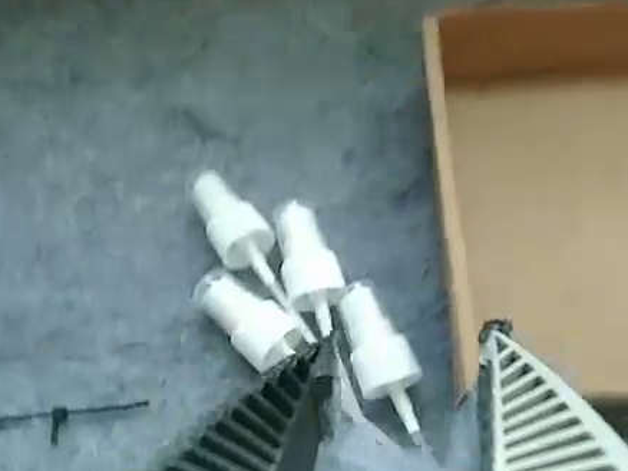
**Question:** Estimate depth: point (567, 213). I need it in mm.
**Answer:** 252 mm.

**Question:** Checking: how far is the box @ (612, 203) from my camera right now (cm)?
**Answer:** 25.1 cm.

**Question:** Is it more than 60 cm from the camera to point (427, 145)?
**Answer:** Nope.

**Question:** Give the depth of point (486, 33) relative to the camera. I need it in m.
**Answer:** 0.260 m.

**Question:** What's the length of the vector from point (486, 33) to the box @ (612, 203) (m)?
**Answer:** 0.084 m.

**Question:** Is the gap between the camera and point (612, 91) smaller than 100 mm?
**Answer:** Nope.

